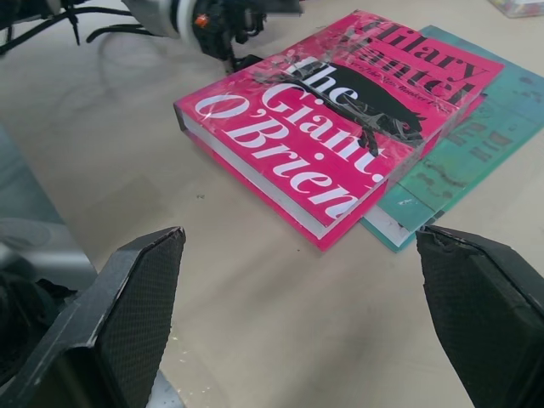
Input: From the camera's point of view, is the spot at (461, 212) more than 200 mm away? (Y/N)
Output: Y
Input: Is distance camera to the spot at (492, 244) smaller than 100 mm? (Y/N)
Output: Y
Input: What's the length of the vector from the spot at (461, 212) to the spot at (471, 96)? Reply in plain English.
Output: Roughly 93 mm.
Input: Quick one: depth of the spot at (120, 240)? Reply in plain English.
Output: 263 mm from the camera.
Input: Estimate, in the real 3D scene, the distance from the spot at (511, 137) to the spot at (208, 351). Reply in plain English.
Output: About 293 mm.
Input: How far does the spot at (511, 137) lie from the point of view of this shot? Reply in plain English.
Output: That's 280 mm.
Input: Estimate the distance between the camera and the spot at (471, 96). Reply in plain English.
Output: I'd estimate 264 mm.
